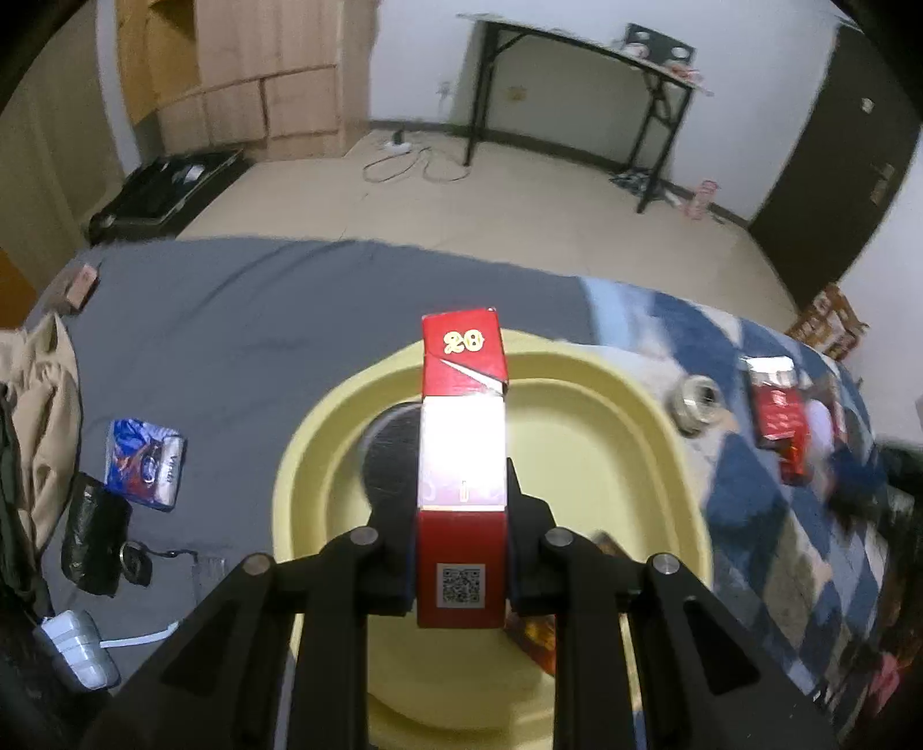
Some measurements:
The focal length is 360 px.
Camera-wise, the rectangular red carton or the smooth yellow basin, which is closer? Answer: the rectangular red carton
How far off is the rectangular red carton at x=463, y=456 from the smooth yellow basin at x=606, y=462? Roughly is fine. Answer: 0.16 m
I'm curious how wide the rectangular red carton is. Roughly is fine. Answer: 0.02 m
